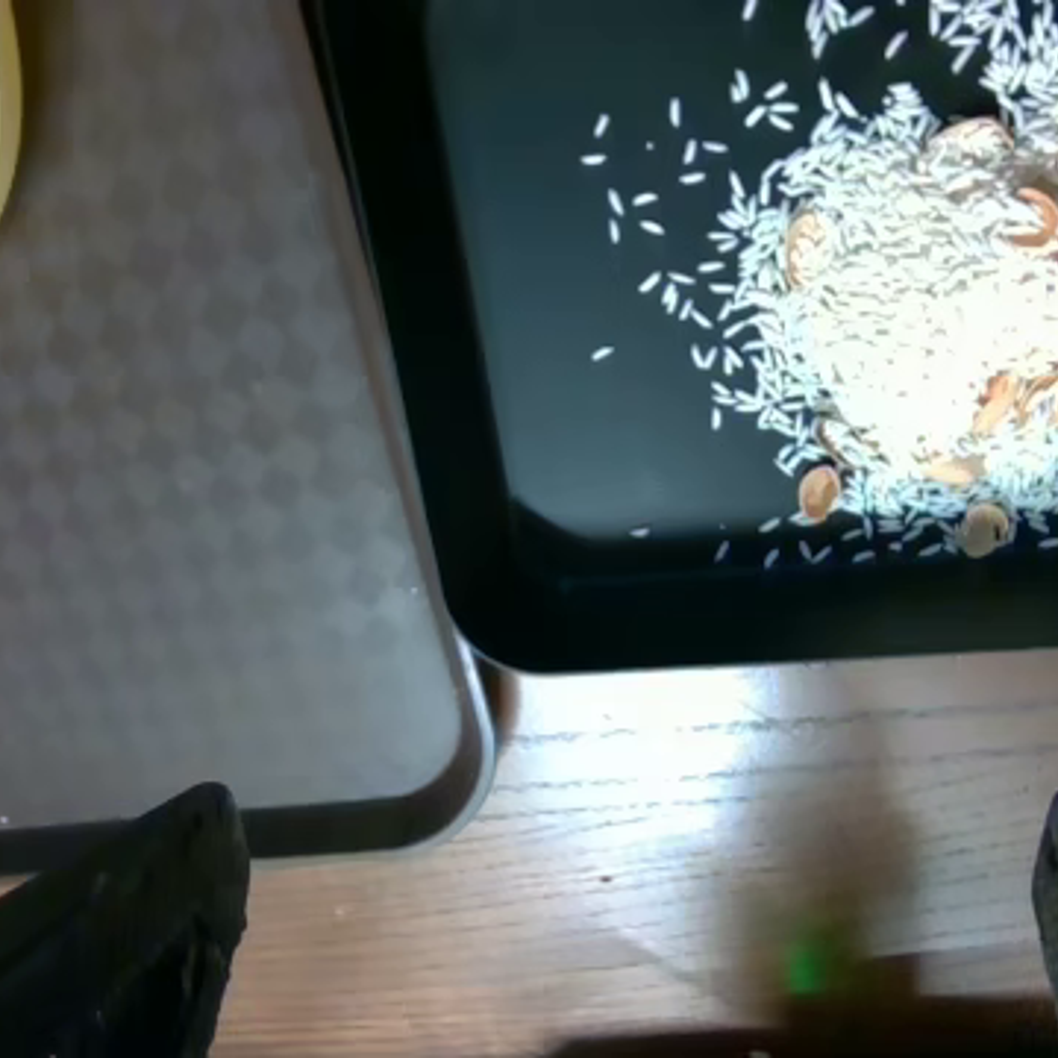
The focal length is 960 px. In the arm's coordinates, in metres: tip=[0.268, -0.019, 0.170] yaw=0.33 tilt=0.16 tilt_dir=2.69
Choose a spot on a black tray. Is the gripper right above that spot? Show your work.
Black tray: at (568, 451)
Going straight down, the gripper lands at: (708, 450)
Offset right in the image ≈ -0.040 m
Offset up in the image ≈ -0.001 m
Image right, in the arm's axes = (cos(yaw), sin(yaw)) = (cos(0.33), sin(0.33)) = (0.946, 0.324)
Image up, in the arm's axes = (-sin(yaw), cos(yaw)) = (-0.324, 0.946)
Move = offset right × image right + offset up × image up = -0.040 × (0.946, 0.324) + (-0.001) × (-0.324, 0.946) = (-0.038, -0.014) m
Goal = tip + move = (0.268, -0.019) + (-0.038, -0.014) = (0.230, -0.033) m
Length of the move = √((-0.038)² + (-0.014)²) = 0.040 m
Lined up (within 0.02 m)? 0.040 ≥ 0.02, so no
